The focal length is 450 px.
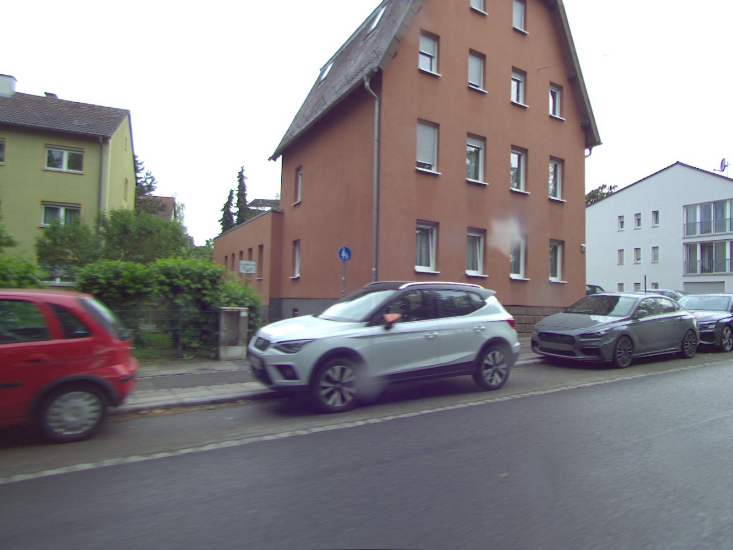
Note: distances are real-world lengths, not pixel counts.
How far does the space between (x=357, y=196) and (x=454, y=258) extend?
3.59 metres

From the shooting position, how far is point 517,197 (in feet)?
51.9

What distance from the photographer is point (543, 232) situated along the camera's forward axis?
16.4 m

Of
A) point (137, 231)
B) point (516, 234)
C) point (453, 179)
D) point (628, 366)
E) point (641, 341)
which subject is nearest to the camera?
point (628, 366)

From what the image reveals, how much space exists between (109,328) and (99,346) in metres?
0.23

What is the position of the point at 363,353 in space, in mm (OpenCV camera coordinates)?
(-30, 939, 5624)

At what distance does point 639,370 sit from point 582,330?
118 centimetres

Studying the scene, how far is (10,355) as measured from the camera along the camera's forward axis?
4070 mm

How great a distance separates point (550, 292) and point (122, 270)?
13.8 meters

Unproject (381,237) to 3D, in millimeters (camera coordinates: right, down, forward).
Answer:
(444, -1035, 12930)

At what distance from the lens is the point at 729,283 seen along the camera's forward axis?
3061 cm

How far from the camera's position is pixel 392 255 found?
517 inches

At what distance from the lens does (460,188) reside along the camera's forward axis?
14.4m

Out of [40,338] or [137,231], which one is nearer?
[40,338]

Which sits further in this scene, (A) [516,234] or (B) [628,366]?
(A) [516,234]

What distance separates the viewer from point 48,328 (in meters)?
4.29

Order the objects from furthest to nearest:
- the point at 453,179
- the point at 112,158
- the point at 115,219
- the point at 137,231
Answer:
the point at 112,158, the point at 137,231, the point at 115,219, the point at 453,179

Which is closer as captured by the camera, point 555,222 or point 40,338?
point 40,338

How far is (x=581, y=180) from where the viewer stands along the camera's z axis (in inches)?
691

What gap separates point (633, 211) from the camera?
36.8 meters

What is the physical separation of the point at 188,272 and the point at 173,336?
153 cm

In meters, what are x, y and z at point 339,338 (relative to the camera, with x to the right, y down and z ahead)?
(-0.33, 0.74, 5.48)

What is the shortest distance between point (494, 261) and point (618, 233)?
28.3m
